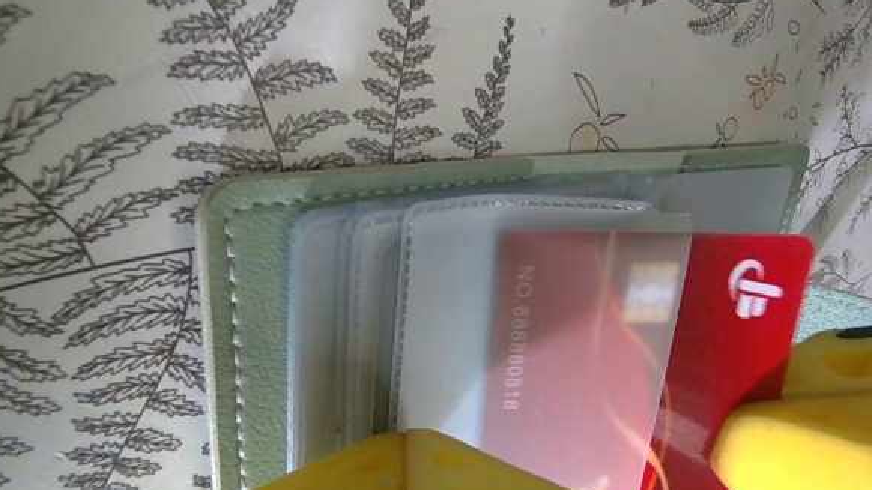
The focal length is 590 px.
how much up/down does the arm need to go, in the tool frame, to face the red credit card at (743, 292) straight on
I need it in inches. Just the number. Use signs: + is up.
+0.8
how much up/down does the arm need to go, in the tool frame, to face the sage-green card holder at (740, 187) straight on
I need it in inches. Just the number. Positive means up.
+0.9
Lateral offset, tool tip to the red credit card at (743, 292) (inches)? Just the number. Use signs: + is right.
+2.3
So how far away from us is the red credit card at (743, 292) in this picture (inches)? Just the number.
4.1
